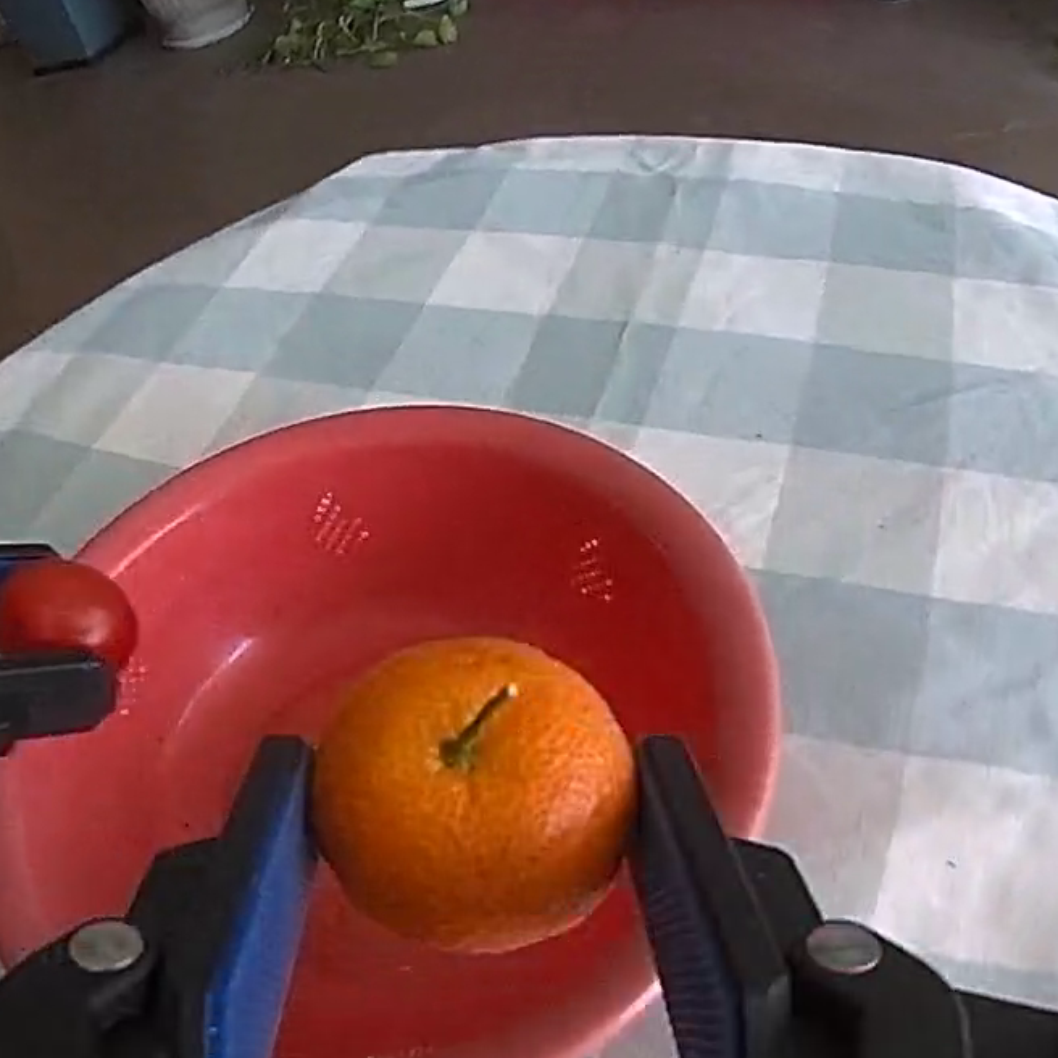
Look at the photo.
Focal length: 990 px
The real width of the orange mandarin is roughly 0.04 metres.
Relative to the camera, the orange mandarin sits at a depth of 0.10 metres.
